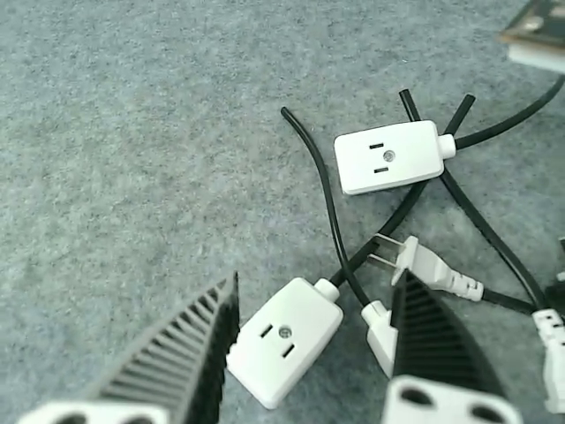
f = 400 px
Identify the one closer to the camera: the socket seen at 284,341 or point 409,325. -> Point 409,325 is the nearer one.
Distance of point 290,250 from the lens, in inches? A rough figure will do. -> About 8in.
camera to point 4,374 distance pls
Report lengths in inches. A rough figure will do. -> Roughly 8in from the viewpoint.
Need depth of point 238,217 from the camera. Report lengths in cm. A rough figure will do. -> It's 21cm away.
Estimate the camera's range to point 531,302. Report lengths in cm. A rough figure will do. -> That's 18cm.
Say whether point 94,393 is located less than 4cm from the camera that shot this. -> No
